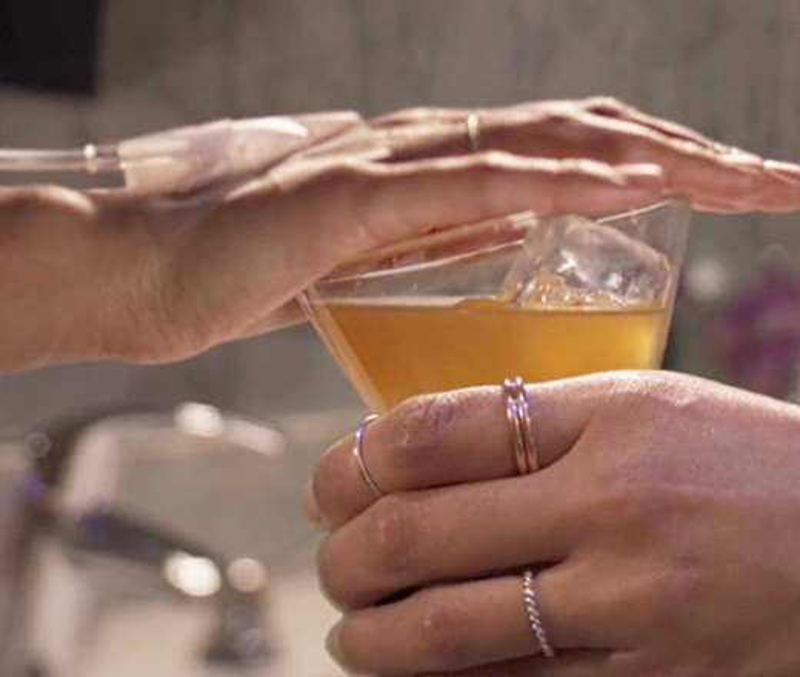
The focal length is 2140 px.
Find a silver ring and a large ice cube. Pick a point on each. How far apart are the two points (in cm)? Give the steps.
Silver ring: pixel (520, 426), depth ≈ 43.9 cm
Large ice cube: pixel (585, 266), depth ≈ 49.2 cm
Difference across the image ≈ 3.9 cm
Depth difference = 49.2 - 43.9 = 5.3 cm
Straight-line distance = sqrt(difference across the image^2 + depth difference^2) = sqrt(3.9^2 + 5.3^2) = 6.6 cm
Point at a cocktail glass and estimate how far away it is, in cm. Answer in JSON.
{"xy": [503, 302], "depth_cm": 48.5}
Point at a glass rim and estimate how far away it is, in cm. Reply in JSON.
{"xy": [466, 242], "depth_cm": 50.8}
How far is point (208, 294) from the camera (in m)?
0.641
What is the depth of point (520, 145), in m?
0.649
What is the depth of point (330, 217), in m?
0.610
